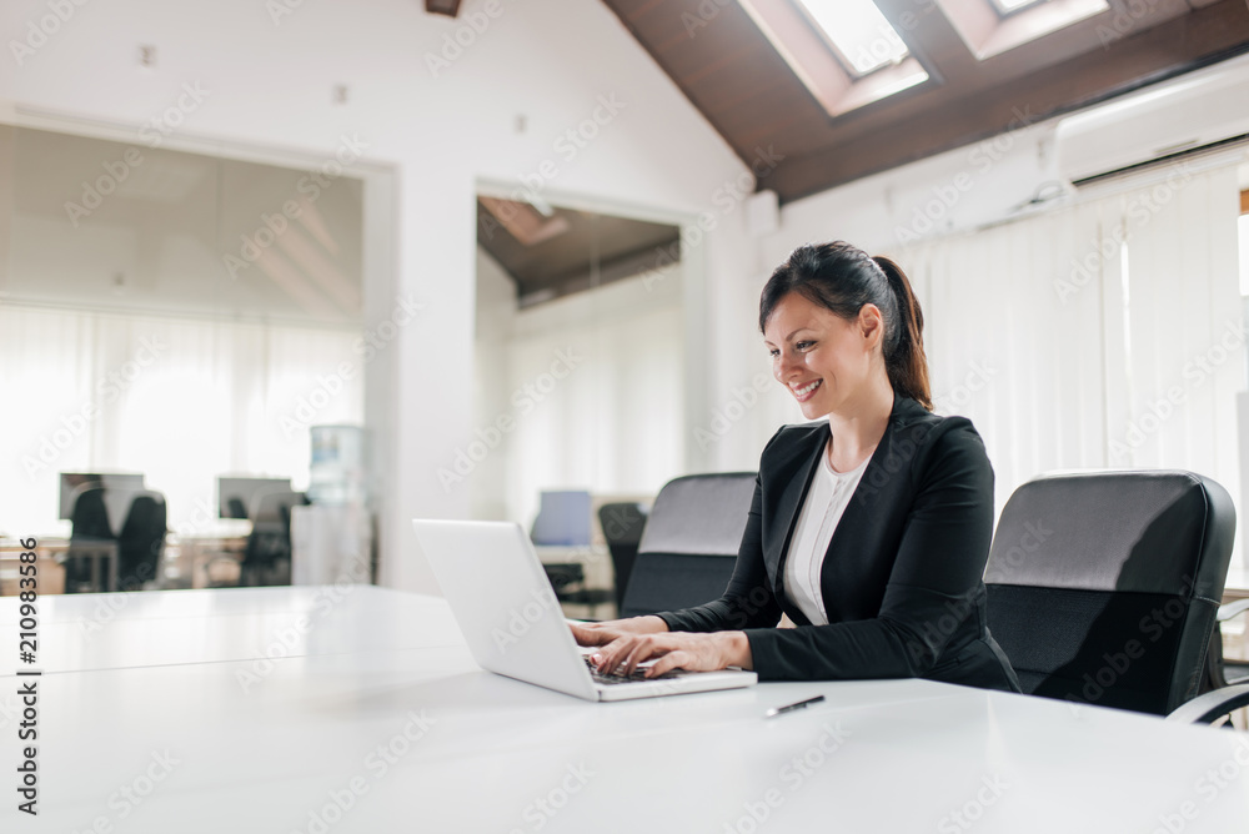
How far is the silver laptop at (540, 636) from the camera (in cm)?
118.5
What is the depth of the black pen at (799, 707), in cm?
104.7
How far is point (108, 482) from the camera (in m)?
4.328
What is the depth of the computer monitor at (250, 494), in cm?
459.0
